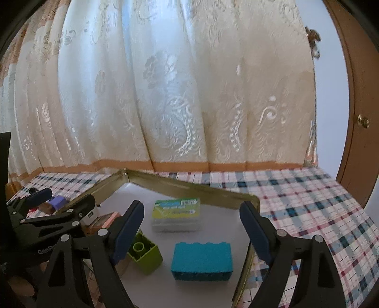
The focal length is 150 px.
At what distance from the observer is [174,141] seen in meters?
0.35

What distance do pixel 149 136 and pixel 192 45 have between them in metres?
0.25

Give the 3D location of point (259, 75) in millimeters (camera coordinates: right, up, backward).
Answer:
(152, 193, -252)

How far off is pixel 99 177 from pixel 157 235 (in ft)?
0.97

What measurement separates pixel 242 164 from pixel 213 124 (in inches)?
5.08

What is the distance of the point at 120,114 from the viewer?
0.31 metres

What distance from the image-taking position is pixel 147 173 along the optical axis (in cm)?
29.0

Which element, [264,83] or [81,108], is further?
[81,108]

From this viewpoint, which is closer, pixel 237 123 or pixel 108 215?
pixel 108 215

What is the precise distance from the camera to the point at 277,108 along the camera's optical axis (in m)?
0.28

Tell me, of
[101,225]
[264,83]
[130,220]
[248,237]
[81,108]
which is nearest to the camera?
[130,220]

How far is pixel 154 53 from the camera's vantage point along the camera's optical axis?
24.8 centimetres

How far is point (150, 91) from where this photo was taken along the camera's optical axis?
0.969ft

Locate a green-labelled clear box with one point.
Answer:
(176, 214)

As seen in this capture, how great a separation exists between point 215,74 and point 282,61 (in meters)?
0.17

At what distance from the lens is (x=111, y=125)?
33.9 centimetres

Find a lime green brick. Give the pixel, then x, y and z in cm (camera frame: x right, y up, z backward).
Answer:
[146, 255], at (-4.7, -9.6, -12.5)

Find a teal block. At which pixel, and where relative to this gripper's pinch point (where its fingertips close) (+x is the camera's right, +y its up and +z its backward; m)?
[201, 260], offset (0.010, -0.067, 0.001)

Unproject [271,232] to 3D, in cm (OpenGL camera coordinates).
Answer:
(4.7, -4.1, -6.9)

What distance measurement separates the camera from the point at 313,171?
33.8 centimetres
